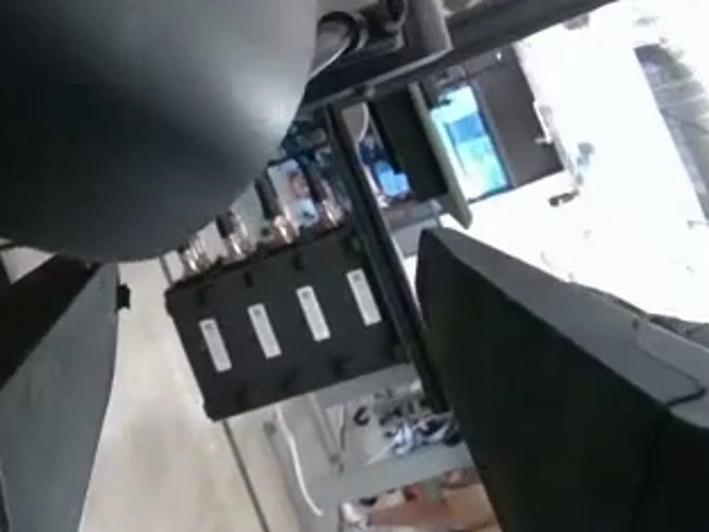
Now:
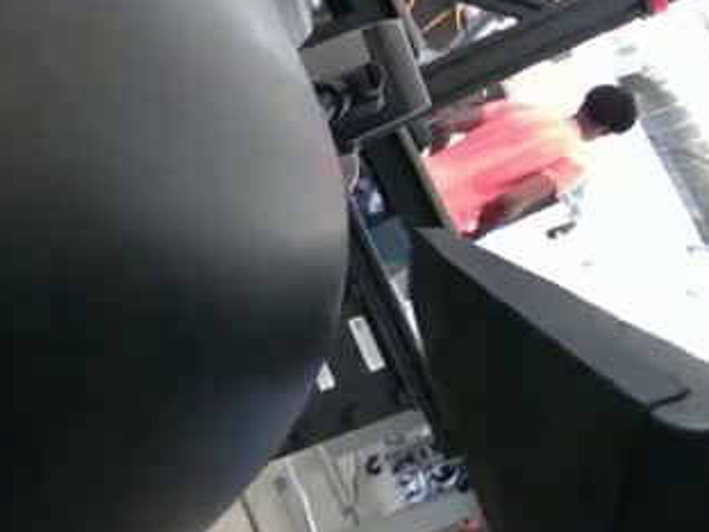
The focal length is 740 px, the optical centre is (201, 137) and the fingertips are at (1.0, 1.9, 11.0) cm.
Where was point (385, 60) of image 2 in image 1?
out of view
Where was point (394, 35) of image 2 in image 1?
out of view
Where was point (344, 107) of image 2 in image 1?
[360, 42]
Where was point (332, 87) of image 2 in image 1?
[350, 17]
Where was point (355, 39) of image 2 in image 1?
out of view
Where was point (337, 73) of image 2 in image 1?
[355, 6]
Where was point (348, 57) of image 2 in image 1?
out of view
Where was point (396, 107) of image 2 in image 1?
[415, 50]
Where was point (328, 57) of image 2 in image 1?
out of view
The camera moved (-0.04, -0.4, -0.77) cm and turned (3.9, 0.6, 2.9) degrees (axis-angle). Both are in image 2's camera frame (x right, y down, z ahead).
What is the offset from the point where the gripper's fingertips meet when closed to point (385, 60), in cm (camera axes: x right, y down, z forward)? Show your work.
In image 1: out of view, so can't triangulate
Depth: about 19.1 cm
Right of the camera = (x - centre x) * depth / focal length = (385 - 201) * 19.1 / 740 = 4.7 cm
Down from the camera = (y - centre y) * depth / focal length = (60 - 137) * 19.1 / 740 = -2.0 cm
From the fingertips = (right, down, depth) - fingertips = (4.7, -2.0, 19.1) - (1.0, 1.9, 11.0) = (3.7, -3.9, 8.1) cm
Between the fingers? no
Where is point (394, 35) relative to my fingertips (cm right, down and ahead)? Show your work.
In image 1: out of view, so can't triangulate
Depth: about 19.2 cm
Right of the camera = (x - centre x) * depth / focal length = (394 - 201) * 19.2 / 740 = 5.0 cm
Down from the camera = (y - centre y) * depth / focal length = (35 - 137) * 19.2 / 740 = -2.6 cm
From the fingertips = (right, down, depth) - fingertips = (5.0, -2.6, 19.2) - (1.0, 1.9, 11.0) = (4.0, -4.5, 8.2) cm
Between the fingers? no
